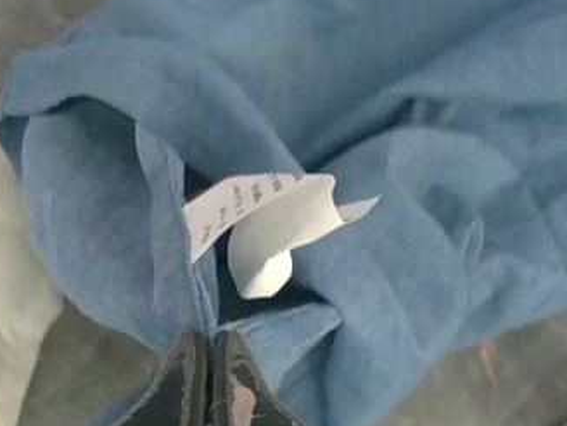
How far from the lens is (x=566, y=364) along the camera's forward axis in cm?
57.9

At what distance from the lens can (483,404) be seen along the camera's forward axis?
54.6cm

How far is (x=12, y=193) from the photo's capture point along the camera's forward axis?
37.5 centimetres

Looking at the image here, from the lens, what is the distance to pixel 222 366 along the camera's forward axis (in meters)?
0.12

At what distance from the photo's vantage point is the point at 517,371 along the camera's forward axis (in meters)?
0.56

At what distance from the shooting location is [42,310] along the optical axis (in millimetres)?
367
